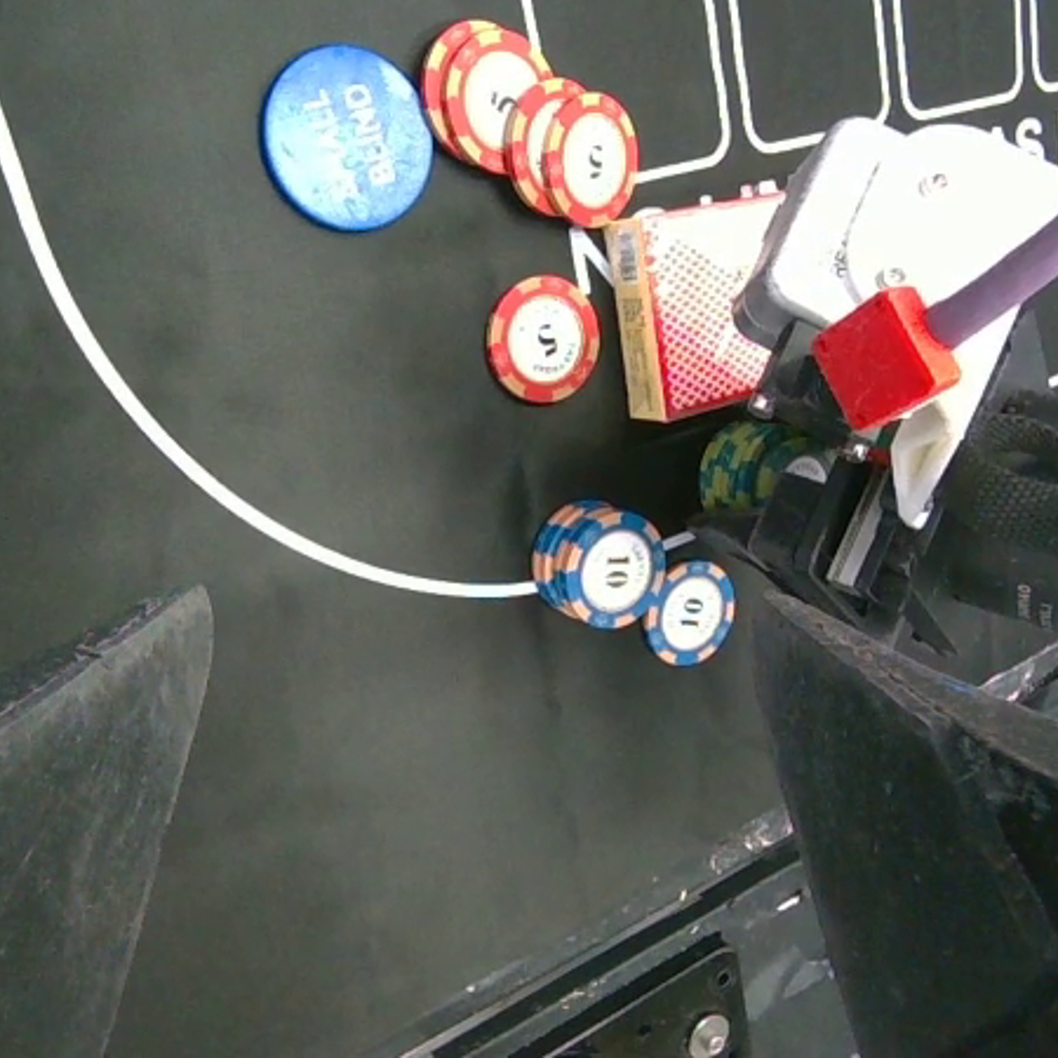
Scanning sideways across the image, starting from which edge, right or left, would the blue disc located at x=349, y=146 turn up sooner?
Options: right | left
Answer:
left
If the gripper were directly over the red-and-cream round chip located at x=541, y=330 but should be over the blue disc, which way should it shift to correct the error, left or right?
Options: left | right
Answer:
left
